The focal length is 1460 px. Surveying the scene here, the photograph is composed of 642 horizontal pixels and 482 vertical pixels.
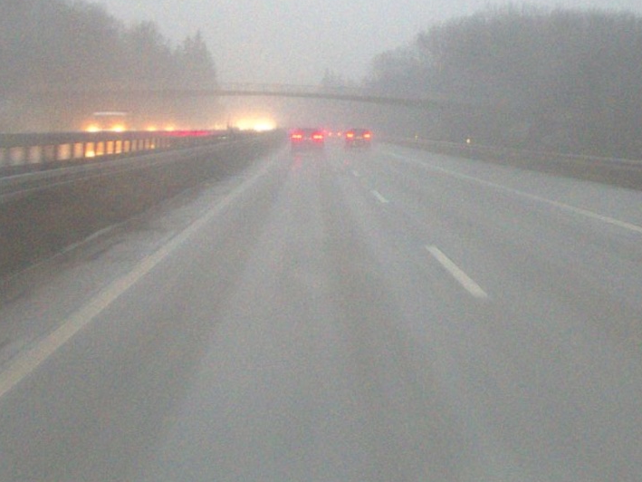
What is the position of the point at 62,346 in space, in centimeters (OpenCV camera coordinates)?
(-182, 70, 1047)

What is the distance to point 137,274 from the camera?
50.0 feet

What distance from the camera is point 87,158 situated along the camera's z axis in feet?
87.0

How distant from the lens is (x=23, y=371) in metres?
9.20

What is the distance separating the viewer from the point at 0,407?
814 centimetres

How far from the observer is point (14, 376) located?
9.18 m

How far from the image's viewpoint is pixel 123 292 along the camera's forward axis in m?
14.0

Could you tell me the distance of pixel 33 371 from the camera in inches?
359

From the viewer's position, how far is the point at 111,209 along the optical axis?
2175 centimetres

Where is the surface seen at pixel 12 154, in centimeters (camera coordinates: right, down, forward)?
(-417, -113, 1984)

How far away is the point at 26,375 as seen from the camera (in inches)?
359
